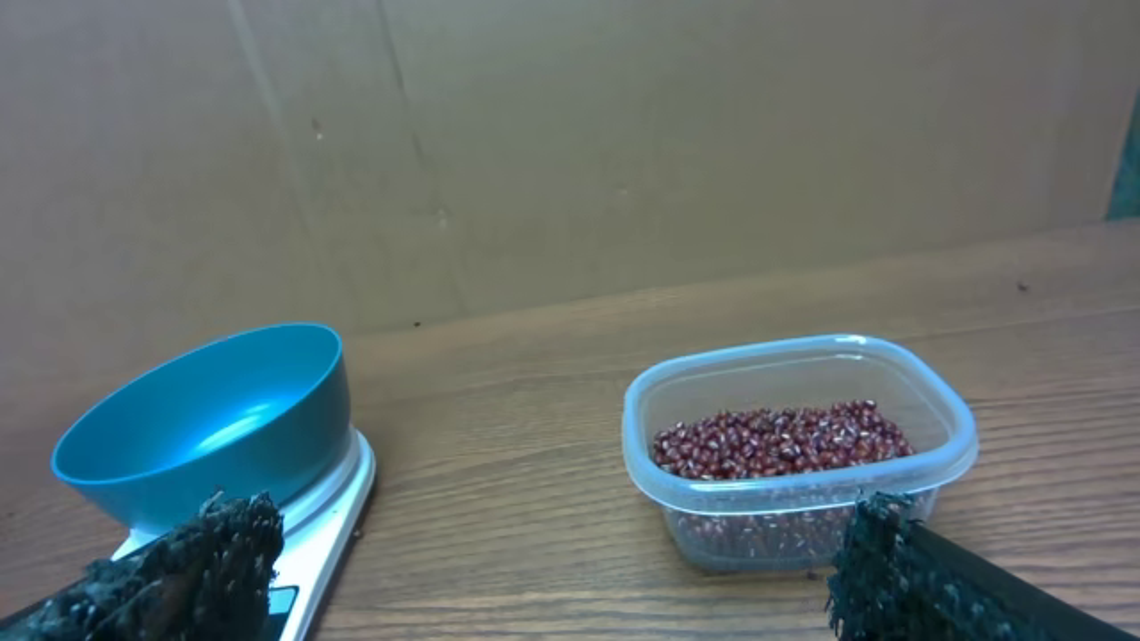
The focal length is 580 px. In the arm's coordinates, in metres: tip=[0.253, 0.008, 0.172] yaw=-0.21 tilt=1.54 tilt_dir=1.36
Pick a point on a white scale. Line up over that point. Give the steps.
White scale: at (323, 513)
Going straight down, the gripper lands: below the image
Error right in the image ≈ -0.183 m
Error up in the image ≈ 0.195 m
Image right, in the arm's axes = (cos(yaw), sin(yaw)) = (cos(-0.21), sin(-0.21)) = (0.978, -0.208)
Image up, in the arm's axes = (-sin(yaw), cos(yaw)) = (0.208, 0.978)
Move = error right × image right + error up × image up = -0.183 × (0.978, -0.208) + 0.195 × (0.208, 0.978) = (-0.138, 0.229) m
New position = tip + move = (0.253, 0.008) + (-0.138, 0.229) = (0.115, 0.237) m
Distance to move = √((-0.138)² + 0.229²) = 0.267 m
Lined up before the move (within 0.02 m)? 0.267 ≥ 0.02, so no
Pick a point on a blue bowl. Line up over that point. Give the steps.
Blue bowl: at (227, 421)
Going straight down, the gripper lands: below the image
Error right in the image ≈ -0.282 m
Error up in the image ≈ 0.279 m
Image right, in the arm's axes = (cos(yaw), sin(yaw)) = (cos(-0.21), sin(-0.21)) = (0.978, -0.208)
Image up, in the arm's axes = (-sin(yaw), cos(yaw)) = (0.208, 0.978)
Move = error right × image right + error up × image up = -0.282 × (0.978, -0.208) + 0.279 × (0.208, 0.978) = (-0.218, 0.332) m
New position = tip + move = (0.253, 0.008) + (-0.218, 0.332) = (0.035, 0.340) m
Distance to move = √((-0.218)² + 0.332²) = 0.397 m
Lined up before the move (within 0.02 m)? 0.397 ≥ 0.02, so no
